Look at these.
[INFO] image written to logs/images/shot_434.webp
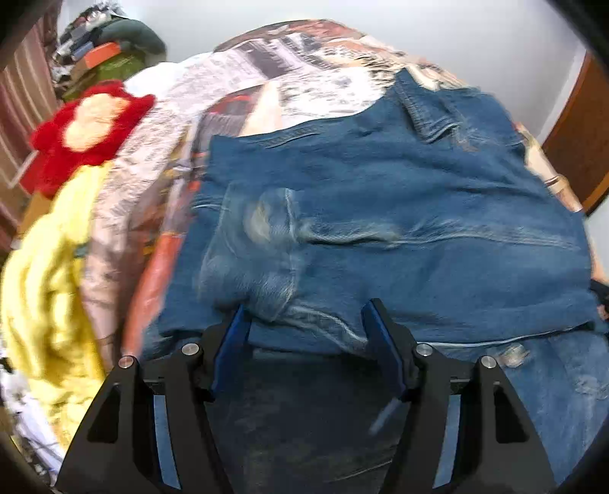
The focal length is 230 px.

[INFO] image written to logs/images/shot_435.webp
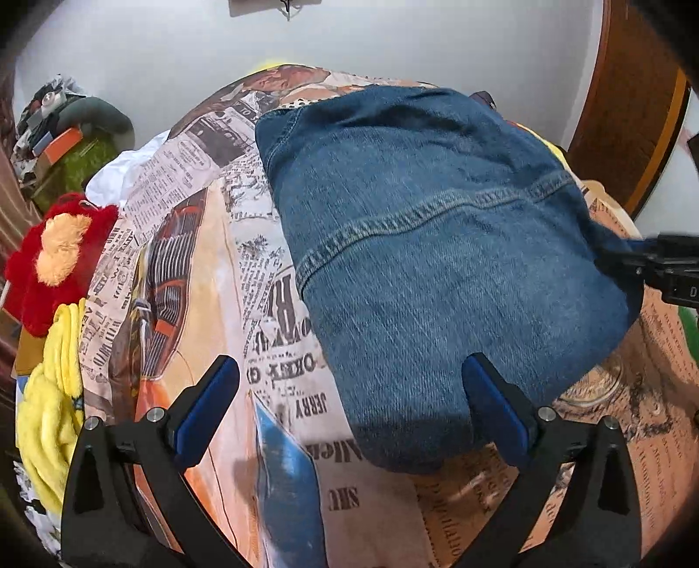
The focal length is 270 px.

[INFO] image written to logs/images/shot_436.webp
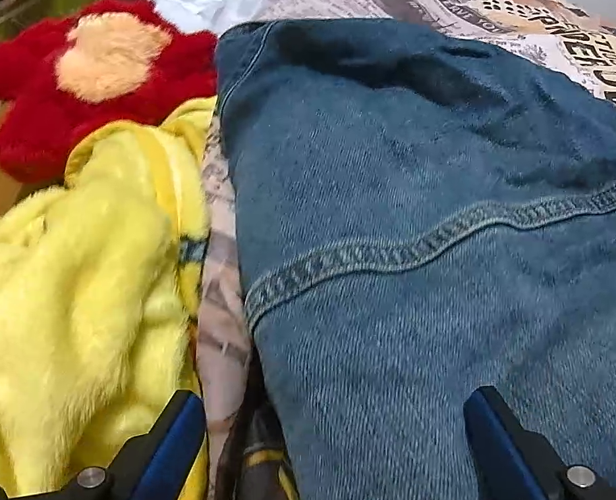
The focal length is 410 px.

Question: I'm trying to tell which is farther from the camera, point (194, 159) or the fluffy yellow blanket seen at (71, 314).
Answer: Point (194, 159).

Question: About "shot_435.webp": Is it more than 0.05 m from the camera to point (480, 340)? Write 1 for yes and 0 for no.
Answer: 1

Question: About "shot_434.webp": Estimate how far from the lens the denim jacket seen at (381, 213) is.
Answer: 0.16 m.

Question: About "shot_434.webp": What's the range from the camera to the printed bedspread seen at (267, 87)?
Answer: 0.26 m.

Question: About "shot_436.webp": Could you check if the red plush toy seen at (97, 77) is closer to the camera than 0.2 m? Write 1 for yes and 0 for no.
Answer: 0

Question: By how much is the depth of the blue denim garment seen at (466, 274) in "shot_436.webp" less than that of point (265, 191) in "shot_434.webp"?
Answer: 0.05 m.

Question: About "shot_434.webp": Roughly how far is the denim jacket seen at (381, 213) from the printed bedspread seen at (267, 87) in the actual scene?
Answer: 0.23 m.

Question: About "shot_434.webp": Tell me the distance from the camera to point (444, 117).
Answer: 0.19 m.

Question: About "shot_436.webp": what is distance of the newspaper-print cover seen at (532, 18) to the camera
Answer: 0.43 m.

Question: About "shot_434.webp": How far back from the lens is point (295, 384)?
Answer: 0.12 m.

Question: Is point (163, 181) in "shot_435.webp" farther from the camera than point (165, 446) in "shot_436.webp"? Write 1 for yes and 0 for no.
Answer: 1

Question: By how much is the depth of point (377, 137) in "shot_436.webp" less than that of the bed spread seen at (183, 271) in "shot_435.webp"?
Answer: 0.07 m.

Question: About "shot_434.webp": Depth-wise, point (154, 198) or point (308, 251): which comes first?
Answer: Point (308, 251).

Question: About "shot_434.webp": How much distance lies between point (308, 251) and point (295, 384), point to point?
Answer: 0.08 m.

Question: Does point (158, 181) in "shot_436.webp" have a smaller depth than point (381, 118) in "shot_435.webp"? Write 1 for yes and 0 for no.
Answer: 0

